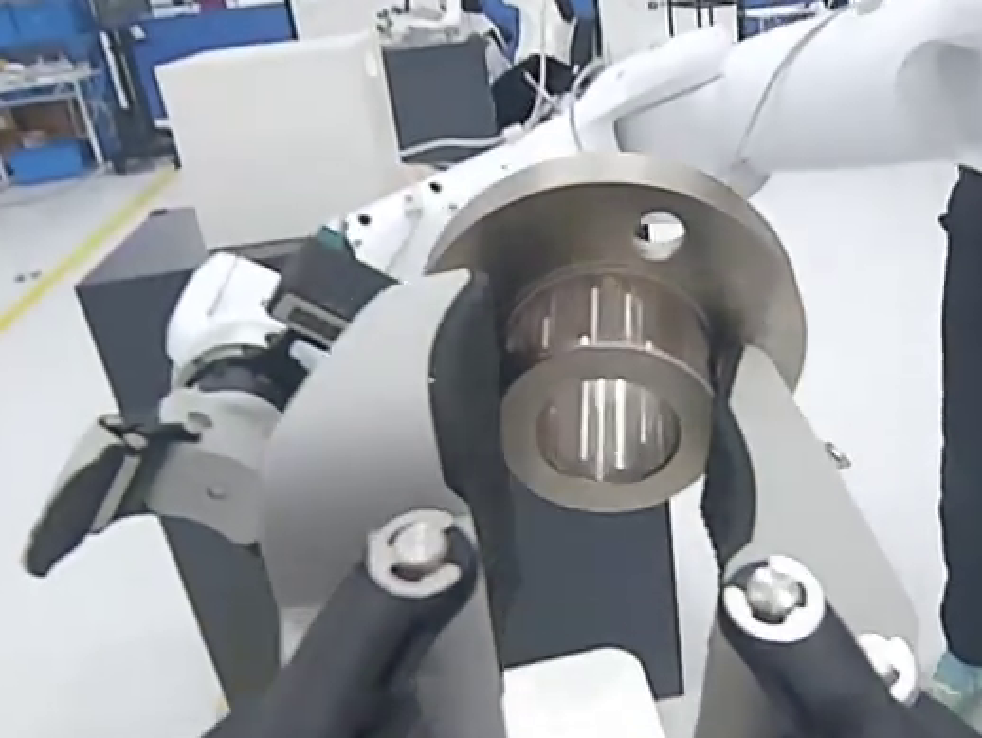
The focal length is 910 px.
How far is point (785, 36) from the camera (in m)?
0.514
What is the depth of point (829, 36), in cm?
48.1
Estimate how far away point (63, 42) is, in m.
5.924
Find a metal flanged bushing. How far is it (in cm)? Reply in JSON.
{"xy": [620, 266], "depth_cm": 12.1}
